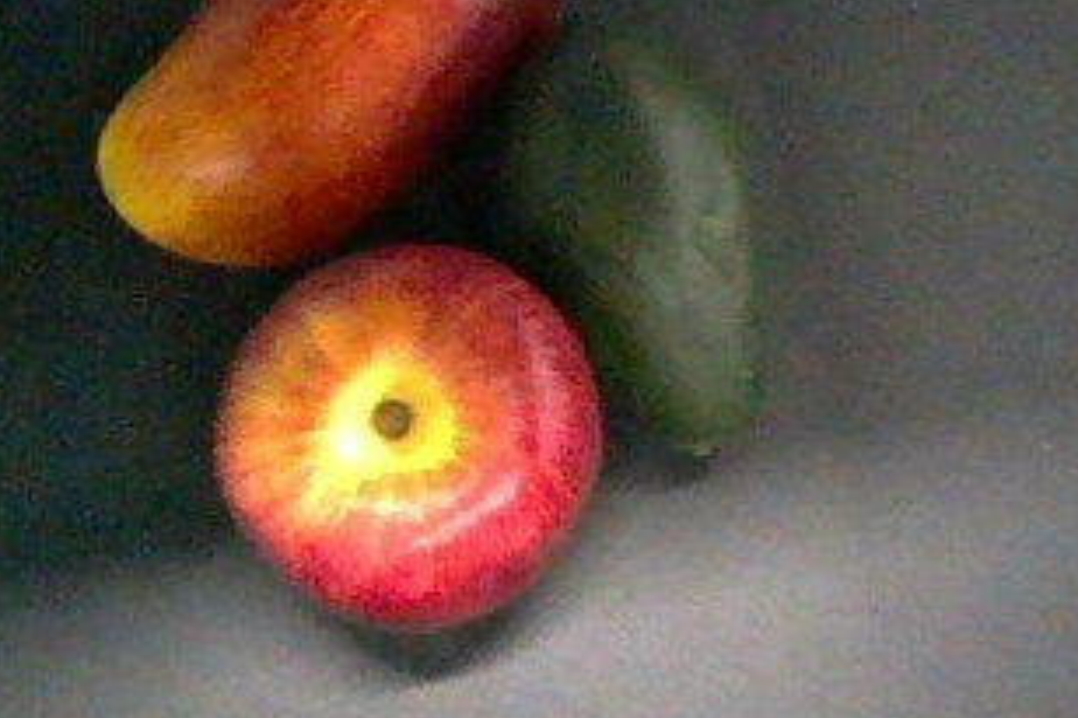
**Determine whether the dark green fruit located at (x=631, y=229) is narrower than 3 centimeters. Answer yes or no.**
No.

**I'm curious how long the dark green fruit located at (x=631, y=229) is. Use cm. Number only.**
8.0

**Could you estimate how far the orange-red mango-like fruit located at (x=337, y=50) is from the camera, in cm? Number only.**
27.8

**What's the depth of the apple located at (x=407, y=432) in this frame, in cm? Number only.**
25.4

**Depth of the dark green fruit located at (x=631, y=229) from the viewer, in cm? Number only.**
27.8

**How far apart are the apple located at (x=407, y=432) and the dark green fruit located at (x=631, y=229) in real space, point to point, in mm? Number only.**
65

